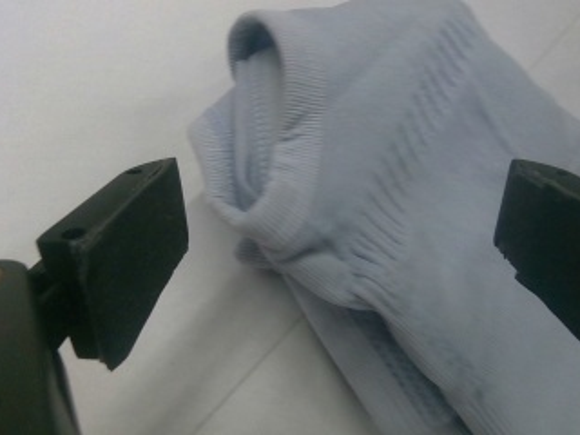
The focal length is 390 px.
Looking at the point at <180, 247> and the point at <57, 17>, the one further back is the point at <57, 17>.
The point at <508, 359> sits 115 mm from the camera.
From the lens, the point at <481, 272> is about 125 mm away.
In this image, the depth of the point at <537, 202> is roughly 81 mm.
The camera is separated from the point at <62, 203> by 158 mm.
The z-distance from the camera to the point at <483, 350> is 111 mm.
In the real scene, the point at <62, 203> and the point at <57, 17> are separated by 103 mm, point to point.
